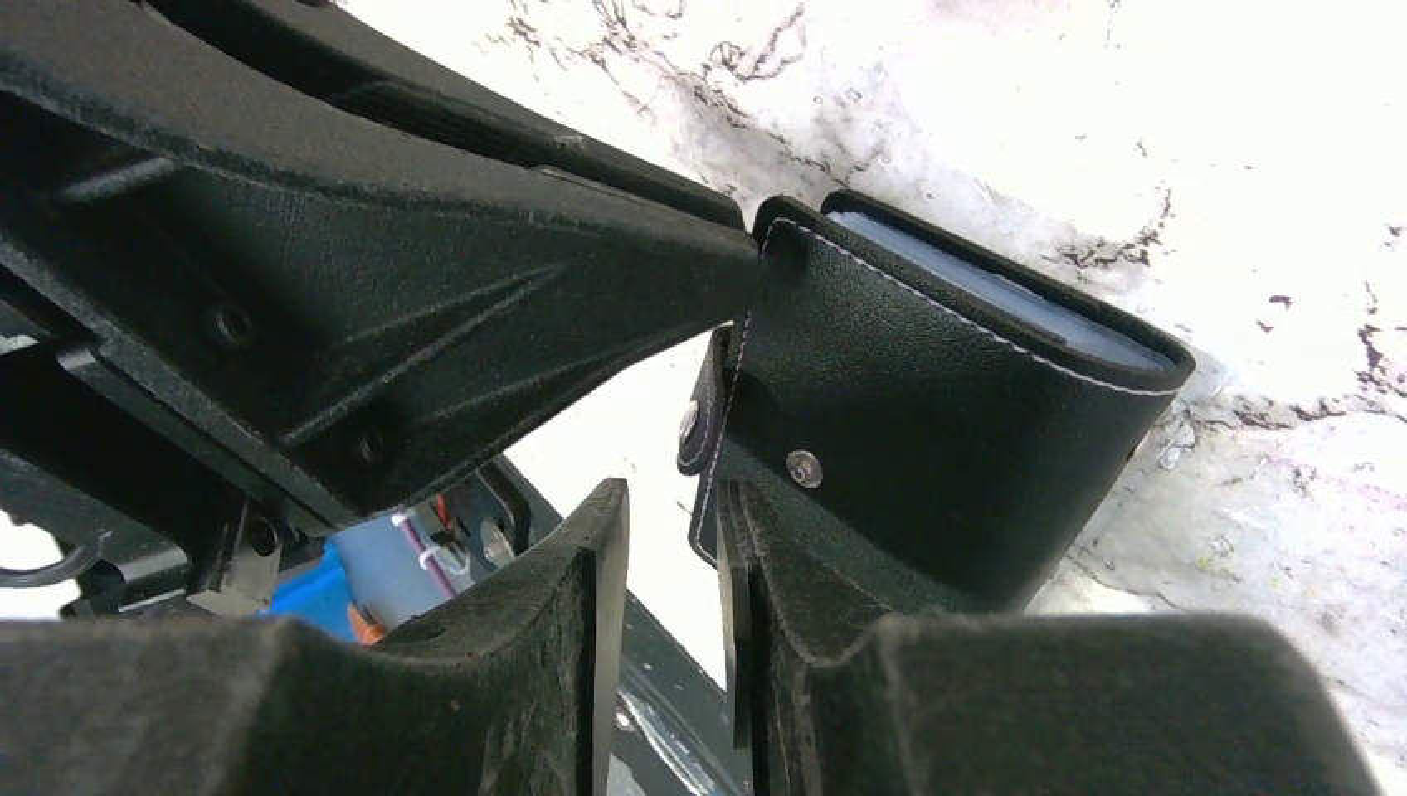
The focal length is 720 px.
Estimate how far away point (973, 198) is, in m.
0.131
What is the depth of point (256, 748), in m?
0.030
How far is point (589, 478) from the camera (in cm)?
27.7
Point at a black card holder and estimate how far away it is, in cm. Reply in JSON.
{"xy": [934, 397], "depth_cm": 12.4}
